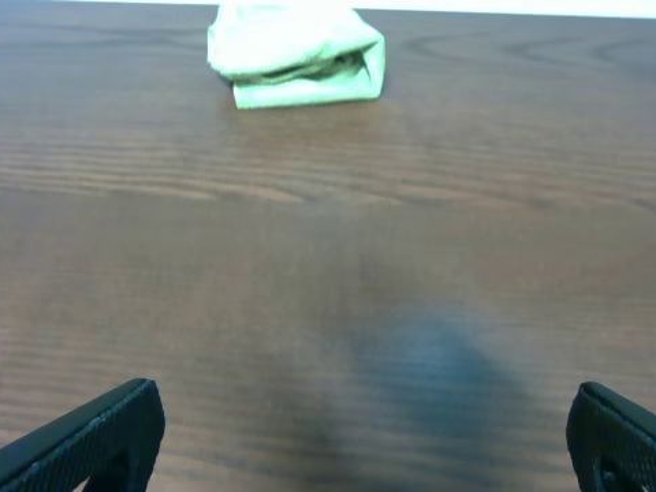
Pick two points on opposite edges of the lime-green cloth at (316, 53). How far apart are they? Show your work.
True size ≈ 14.5 cm
Opposite edges: (208, 56), (384, 52)
Size in the image = √((384 − 208)² + (56 − 52)²) = 176 px
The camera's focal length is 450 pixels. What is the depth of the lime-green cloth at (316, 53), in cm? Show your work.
Distance = focal length × true size ÷ size in the image = 450 × 14.5 ÷ 176 = 37.1 cm
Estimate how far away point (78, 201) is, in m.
0.308
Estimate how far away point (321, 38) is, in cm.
36.1
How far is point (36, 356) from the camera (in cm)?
23.2
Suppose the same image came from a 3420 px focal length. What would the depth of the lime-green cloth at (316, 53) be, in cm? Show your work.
Distance = focal length × true size ÷ size in the image = 3420 × 14.5 ÷ 176 = 281.8 cm
